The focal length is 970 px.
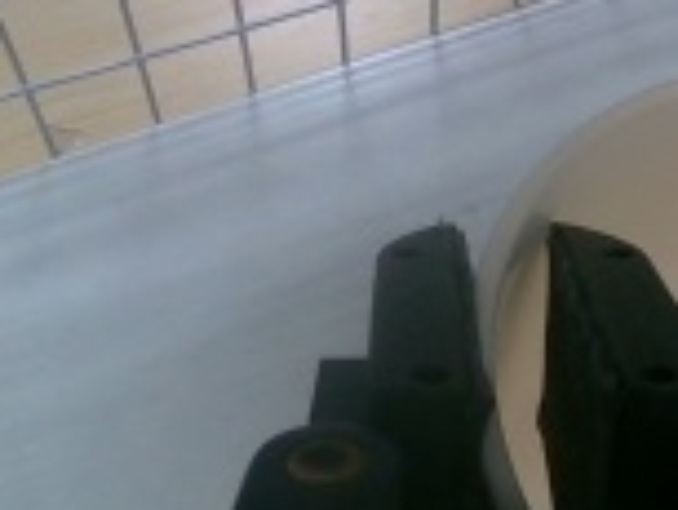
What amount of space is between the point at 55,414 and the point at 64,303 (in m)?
0.03

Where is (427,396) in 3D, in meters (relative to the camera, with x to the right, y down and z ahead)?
(0.007, 0.012, 0.079)

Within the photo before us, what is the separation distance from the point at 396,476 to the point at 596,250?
0.04m

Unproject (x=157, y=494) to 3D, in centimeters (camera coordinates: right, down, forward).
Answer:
(-3.3, 4.4, 18.0)

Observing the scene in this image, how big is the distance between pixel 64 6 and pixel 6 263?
11.2cm

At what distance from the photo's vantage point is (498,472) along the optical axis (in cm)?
8.3

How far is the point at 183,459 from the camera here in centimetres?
18.3

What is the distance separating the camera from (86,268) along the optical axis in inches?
8.40

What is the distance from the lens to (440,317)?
9.0 cm

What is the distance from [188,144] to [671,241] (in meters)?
0.12

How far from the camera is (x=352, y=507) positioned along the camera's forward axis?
67 millimetres

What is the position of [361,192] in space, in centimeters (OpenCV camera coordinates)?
(0.5, -1.4, 22.1)

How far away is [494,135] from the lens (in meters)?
0.23

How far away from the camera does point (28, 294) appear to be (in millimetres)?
210

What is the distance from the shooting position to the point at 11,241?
0.721 feet

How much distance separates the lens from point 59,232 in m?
0.22
